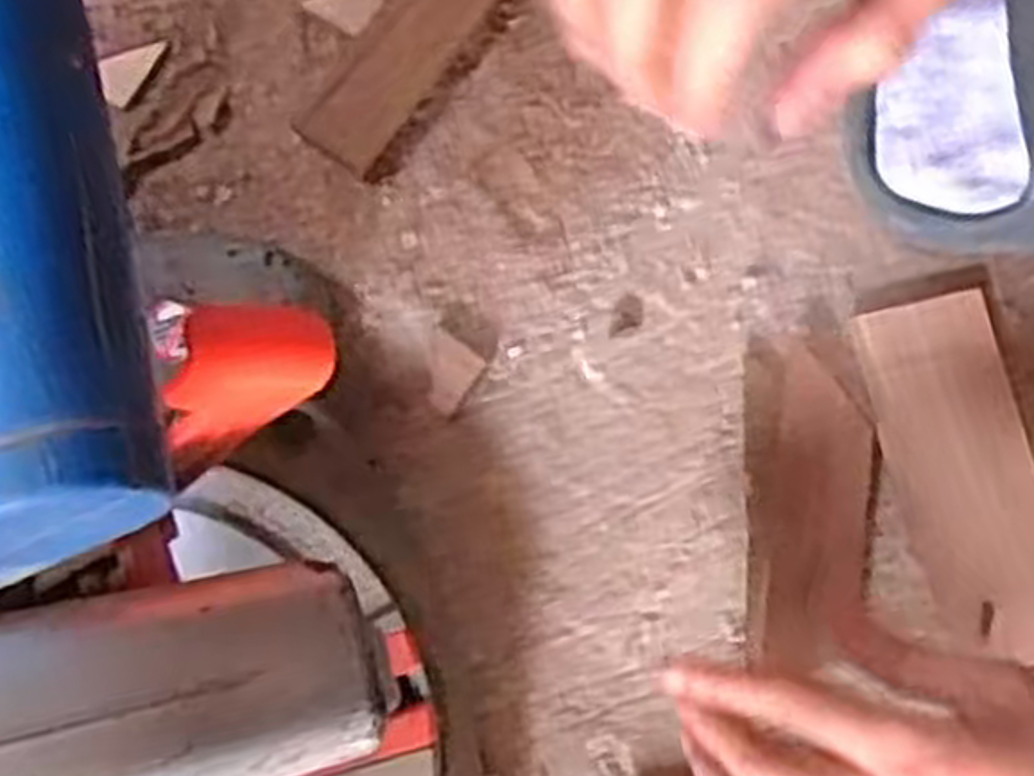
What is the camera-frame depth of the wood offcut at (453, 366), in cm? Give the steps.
Edge pixels: (444, 326), (444, 417)
True size parallel to the image plane ≈ 3.5 cm
Apparent size = 417 - 326 = 91 px
Focal length ≈ 1390 px
Depth = focal length × true size / apparent size = 1390 × 3.5 / 91 = 53.5 cm
